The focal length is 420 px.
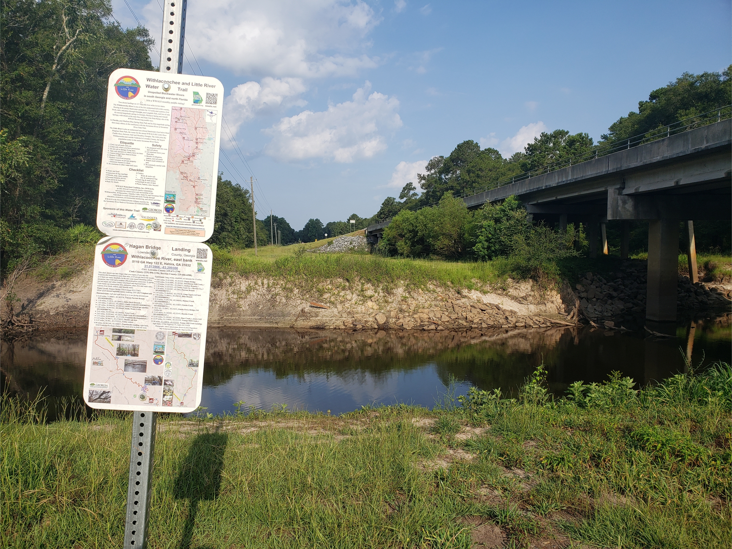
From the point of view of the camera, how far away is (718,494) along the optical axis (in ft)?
12.9

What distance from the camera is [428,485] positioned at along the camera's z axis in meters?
4.09

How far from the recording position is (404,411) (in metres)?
7.89

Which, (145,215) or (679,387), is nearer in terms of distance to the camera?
(145,215)

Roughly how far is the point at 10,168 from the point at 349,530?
20.0 m

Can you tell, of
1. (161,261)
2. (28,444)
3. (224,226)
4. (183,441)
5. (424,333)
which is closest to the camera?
(161,261)

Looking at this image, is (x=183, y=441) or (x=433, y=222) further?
(x=433, y=222)

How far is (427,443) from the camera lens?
5.31 metres

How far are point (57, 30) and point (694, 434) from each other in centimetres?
3350

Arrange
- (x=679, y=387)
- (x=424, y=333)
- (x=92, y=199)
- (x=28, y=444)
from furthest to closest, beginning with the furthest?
(x=92, y=199) → (x=424, y=333) → (x=679, y=387) → (x=28, y=444)

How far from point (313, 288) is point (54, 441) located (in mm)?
19712

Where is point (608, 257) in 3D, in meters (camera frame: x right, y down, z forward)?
(17.87, -1.24, 30.95)

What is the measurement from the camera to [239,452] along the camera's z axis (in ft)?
15.6

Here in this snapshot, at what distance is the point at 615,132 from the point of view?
5444 cm

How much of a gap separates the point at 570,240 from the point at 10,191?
39.1m

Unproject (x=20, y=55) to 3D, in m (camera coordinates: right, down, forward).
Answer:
(-19.48, -12.36, 23.70)

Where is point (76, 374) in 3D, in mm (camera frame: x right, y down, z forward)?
(-9068, 3147, 13180)

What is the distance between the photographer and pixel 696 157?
56.4ft

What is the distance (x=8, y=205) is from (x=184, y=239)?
78.8ft

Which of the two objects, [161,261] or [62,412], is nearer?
[161,261]

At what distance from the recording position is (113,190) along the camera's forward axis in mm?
2348

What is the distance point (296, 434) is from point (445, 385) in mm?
7719

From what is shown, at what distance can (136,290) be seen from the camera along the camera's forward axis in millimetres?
2334
